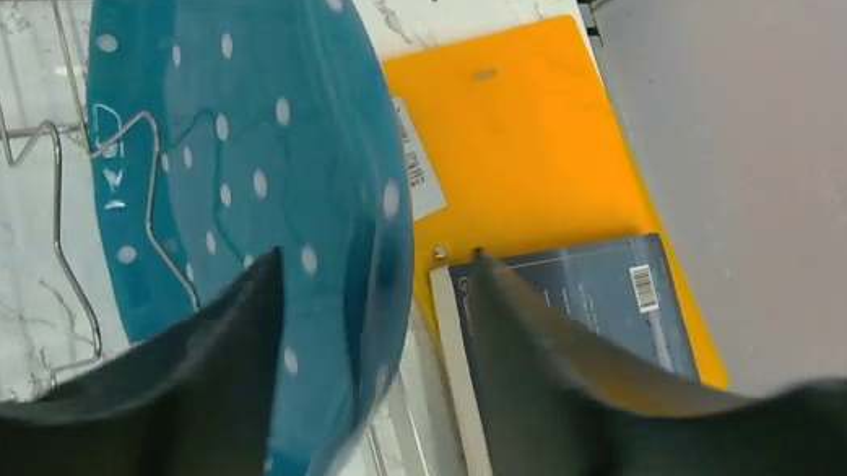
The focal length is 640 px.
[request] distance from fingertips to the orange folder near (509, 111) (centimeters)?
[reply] 30.3
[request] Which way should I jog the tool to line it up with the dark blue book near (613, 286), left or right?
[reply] right
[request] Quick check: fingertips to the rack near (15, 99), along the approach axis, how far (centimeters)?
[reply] 13.3
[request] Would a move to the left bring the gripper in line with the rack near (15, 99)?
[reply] yes
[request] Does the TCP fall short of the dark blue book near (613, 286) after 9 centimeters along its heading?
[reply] yes
